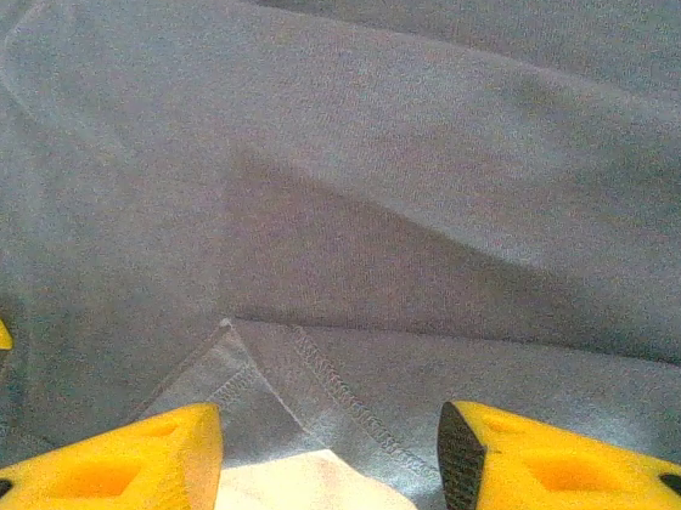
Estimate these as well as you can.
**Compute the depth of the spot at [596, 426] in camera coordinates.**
I'd say 135 millimeters.

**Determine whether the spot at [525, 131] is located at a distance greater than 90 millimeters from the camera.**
Yes.

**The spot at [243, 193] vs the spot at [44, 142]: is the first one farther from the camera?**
No.

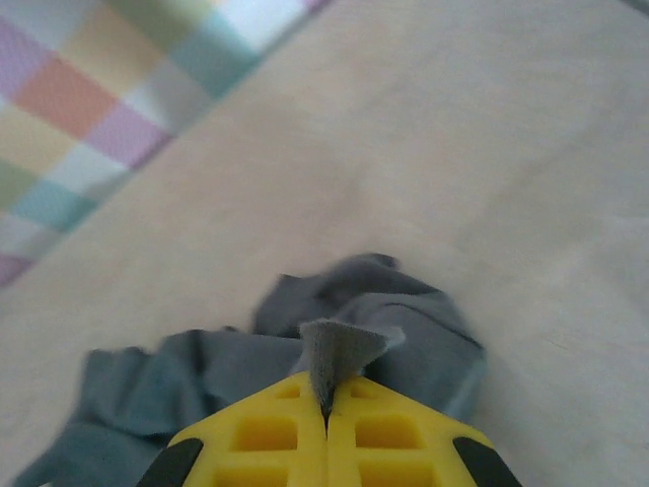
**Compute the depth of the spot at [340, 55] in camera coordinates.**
I'd say 457 millimeters.

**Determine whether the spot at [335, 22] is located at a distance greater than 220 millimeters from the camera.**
Yes.

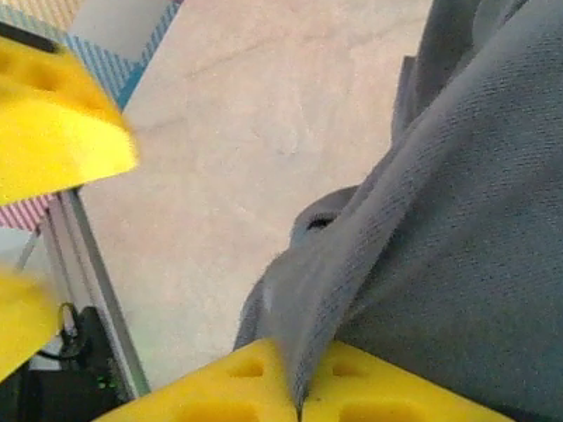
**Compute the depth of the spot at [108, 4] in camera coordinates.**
I'd say 594 millimeters.

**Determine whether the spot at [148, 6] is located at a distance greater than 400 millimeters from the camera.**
Yes.

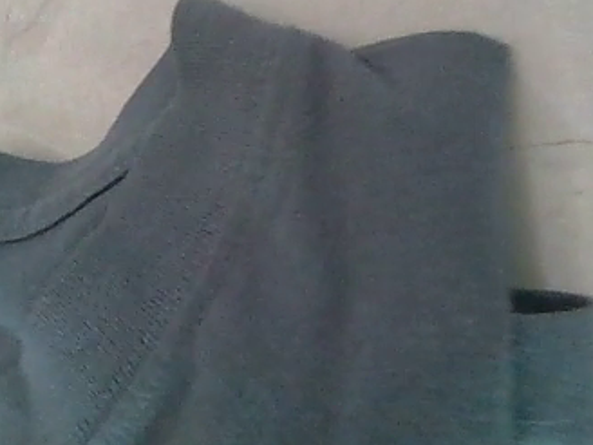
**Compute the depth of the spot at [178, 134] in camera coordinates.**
I'd say 143 millimeters.

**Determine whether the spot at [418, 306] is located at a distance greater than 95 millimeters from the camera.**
Yes.

